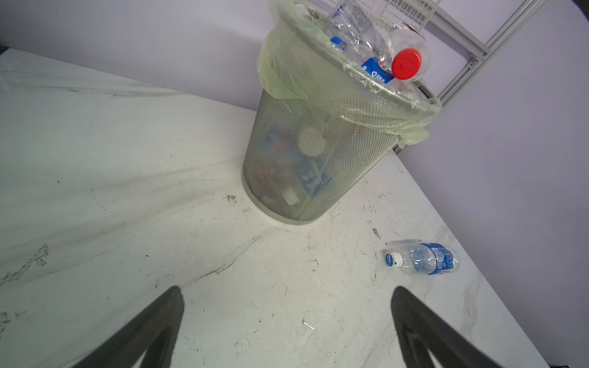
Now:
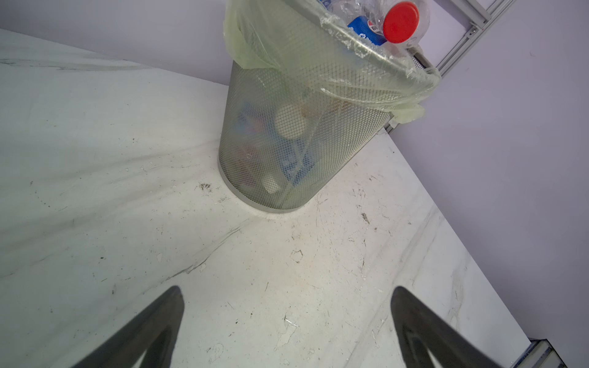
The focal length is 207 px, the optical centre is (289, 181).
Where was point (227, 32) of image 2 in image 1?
[262, 70]
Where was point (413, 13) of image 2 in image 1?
[417, 57]
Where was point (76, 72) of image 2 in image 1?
[125, 98]
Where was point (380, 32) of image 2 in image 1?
[389, 70]
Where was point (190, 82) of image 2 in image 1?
[217, 106]
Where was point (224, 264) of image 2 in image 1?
[248, 267]
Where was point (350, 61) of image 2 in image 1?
[365, 95]
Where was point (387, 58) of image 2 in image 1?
[396, 93]
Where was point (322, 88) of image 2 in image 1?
[342, 115]
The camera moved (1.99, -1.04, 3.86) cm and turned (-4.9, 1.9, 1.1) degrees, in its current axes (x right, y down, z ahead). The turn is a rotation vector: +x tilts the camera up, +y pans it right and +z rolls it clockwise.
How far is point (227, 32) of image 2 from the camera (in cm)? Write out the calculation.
Same point in image 1: (262, 70)
Lens distortion: small, but non-square pixels can throw off triangulation
Estimated depth ≈ 24.0 cm
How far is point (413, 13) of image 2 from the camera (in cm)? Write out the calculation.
Same point in image 1: (417, 57)
Lens distortion: small, but non-square pixels can throw off triangulation
Estimated depth ≈ 19.7 cm
